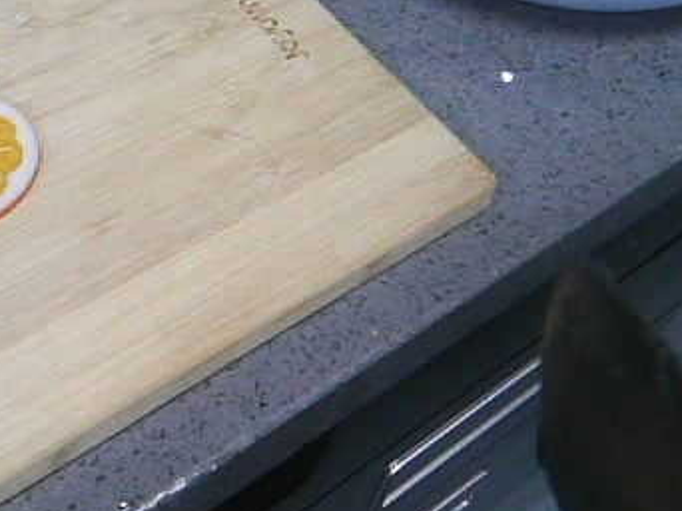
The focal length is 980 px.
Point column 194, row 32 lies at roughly 0.371 metres from the camera.
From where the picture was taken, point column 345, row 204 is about 0.337 metres away.
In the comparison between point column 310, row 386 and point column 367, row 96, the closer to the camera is point column 310, row 386.
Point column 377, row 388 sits 0.339 metres from the camera.
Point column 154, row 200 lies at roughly 0.328 metres from the camera.
